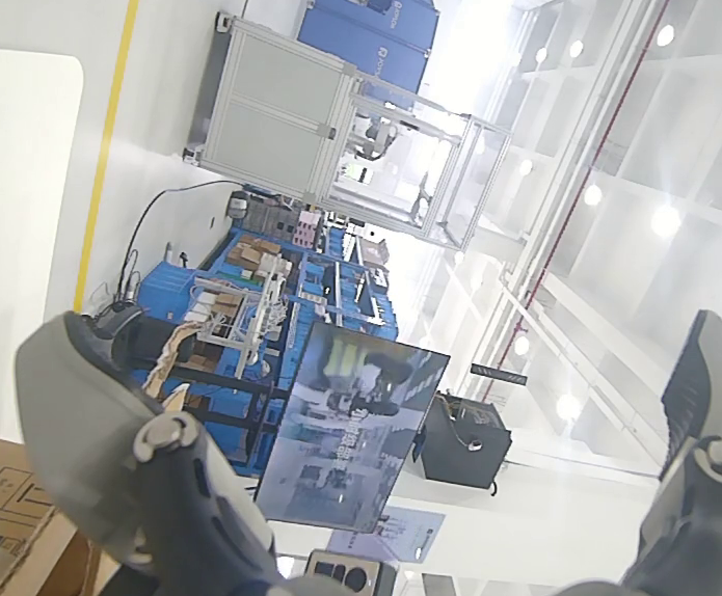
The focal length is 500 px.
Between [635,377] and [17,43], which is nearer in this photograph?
[17,43]

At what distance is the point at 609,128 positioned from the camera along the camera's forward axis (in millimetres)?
5970

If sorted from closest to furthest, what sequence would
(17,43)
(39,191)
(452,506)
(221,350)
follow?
(39,191) < (17,43) < (221,350) < (452,506)

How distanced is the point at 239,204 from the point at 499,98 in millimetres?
4930

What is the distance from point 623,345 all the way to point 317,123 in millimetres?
3920

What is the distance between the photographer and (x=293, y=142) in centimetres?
325.3

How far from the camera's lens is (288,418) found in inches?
114.84

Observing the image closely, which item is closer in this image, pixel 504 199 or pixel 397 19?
pixel 397 19

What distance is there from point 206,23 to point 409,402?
2394 millimetres

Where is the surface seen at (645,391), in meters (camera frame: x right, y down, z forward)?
(2.918, 0.982, 4.714)

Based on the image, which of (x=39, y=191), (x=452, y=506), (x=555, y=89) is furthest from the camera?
(x=555, y=89)

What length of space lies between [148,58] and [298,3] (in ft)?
11.81

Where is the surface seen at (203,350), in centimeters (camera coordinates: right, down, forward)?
(-95.4, 32.0, 324.0)

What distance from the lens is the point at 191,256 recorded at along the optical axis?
428.3 cm

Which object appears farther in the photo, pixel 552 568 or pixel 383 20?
pixel 383 20

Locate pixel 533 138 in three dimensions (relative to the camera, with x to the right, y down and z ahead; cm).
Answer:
(270.6, -254.2, 753.6)

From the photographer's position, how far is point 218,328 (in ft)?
10.88

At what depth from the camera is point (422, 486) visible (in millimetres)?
3890

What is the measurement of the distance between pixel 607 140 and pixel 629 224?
1423 mm

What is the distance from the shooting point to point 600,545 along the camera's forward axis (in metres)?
4.15

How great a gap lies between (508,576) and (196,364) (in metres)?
3.15

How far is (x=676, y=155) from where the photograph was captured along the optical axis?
466.0 cm

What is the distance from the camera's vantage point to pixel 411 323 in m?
7.77
